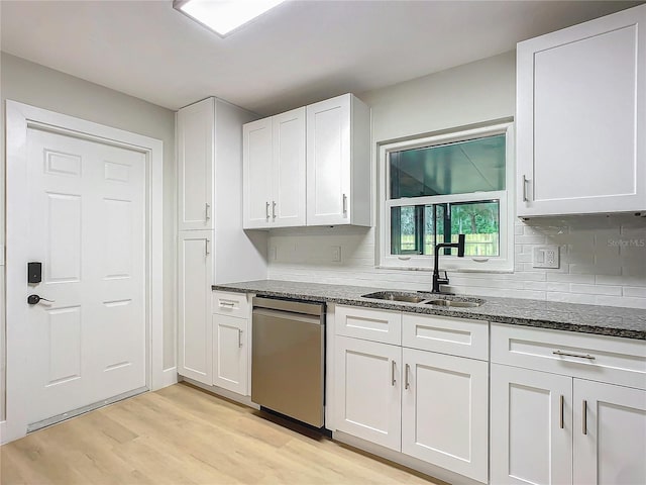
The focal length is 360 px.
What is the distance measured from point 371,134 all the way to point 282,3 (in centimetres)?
126

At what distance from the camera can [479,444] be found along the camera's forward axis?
1766 millimetres

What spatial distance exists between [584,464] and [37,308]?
3.27m

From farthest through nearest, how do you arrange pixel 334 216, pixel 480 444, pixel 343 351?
1. pixel 334 216
2. pixel 343 351
3. pixel 480 444

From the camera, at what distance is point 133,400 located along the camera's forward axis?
2.90 meters

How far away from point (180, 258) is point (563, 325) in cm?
288

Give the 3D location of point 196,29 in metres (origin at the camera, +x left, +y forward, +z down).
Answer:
(0.73, 2.05, -1.22)

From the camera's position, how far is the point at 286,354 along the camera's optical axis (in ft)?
8.06

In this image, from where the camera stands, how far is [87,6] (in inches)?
72.9

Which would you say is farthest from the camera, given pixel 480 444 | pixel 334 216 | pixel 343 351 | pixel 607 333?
pixel 334 216

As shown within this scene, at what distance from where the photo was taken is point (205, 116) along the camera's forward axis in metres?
3.06

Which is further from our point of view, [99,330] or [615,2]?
[99,330]

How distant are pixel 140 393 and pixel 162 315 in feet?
2.15

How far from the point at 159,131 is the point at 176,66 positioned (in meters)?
0.88

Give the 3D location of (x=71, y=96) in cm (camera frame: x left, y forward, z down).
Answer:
(184, 261, -106)

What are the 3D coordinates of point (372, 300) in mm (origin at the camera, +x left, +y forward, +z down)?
(-301, 2156, 349)

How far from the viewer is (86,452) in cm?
218

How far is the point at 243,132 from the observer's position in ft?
10.5

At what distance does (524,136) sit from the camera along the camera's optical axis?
75.7 inches

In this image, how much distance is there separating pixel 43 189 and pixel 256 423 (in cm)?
222

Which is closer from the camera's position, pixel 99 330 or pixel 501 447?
pixel 501 447

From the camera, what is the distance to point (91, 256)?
2779 millimetres

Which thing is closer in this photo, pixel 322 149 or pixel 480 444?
pixel 480 444
